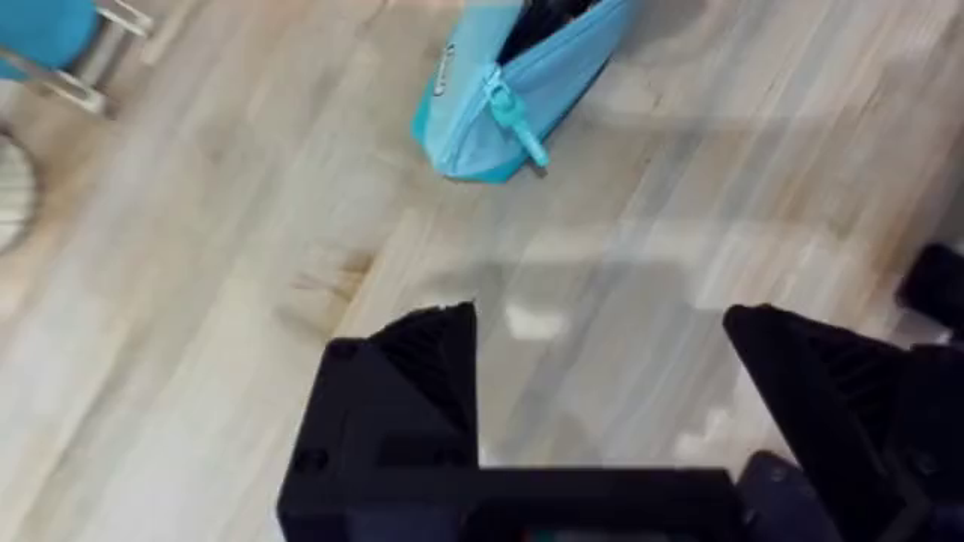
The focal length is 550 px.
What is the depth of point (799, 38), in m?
0.379
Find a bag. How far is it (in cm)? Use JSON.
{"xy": [514, 77], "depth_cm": 30.1}
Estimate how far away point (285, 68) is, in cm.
41.2
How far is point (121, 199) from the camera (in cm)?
41.9
